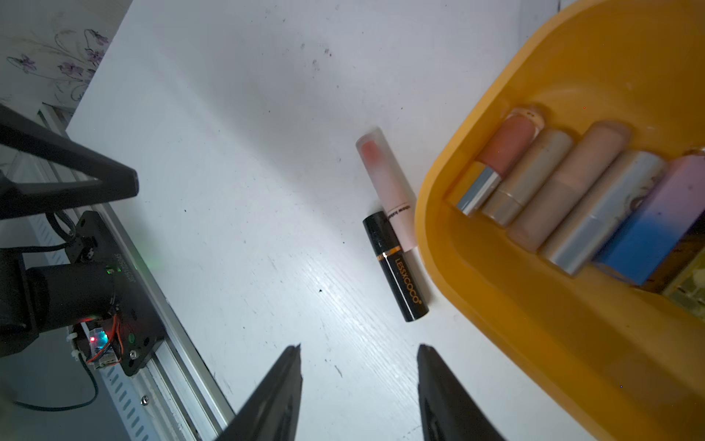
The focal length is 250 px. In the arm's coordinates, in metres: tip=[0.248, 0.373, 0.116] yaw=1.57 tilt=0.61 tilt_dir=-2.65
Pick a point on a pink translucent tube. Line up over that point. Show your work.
Pink translucent tube: at (387, 187)
Where the gripper would land: (395, 301)
Error right in the image: about -0.006 m
Error up in the image: about 0.080 m
Image right, in the arm's axes = (cos(yaw), sin(yaw)) = (cos(1.57), sin(1.57)) = (0.001, 1.000)
Image up, in the arm's axes = (-sin(yaw), cos(yaw)) = (-1.000, 0.001)
Move = error right * image right + error up * image up = -0.006 * (0.001, 1.000) + 0.080 * (-1.000, 0.001) = (-0.080, -0.006) m
Target = tip + move = (0.248, 0.373) + (-0.080, -0.006) = (0.168, 0.367) m
Distance to move = sqrt((-0.080)^2 + (-0.006)^2) = 0.080 m
Lined up already (within 0.02 m)? 0.080 >= 0.02, so no
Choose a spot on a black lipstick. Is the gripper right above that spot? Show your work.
Black lipstick: at (394, 265)
Where the gripper would land: (395, 301)
Error right in the image: about -0.001 m
Error up in the image: about 0.025 m
Image right, in the arm's axes = (cos(yaw), sin(yaw)) = (cos(1.57), sin(1.57)) = (0.001, 1.000)
Image up, in the arm's axes = (-sin(yaw), cos(yaw)) = (-1.000, 0.001)
Move = error right * image right + error up * image up = -0.001 * (0.001, 1.000) + 0.025 * (-1.000, 0.001) = (-0.025, -0.001) m
Target = tip + move = (0.248, 0.373) + (-0.025, -0.001) = (0.223, 0.372) m
Distance to move = sqrt((-0.025)^2 + (-0.001)^2) = 0.025 m
Lined up (within 0.02 m)? 0.025 >= 0.02, so no
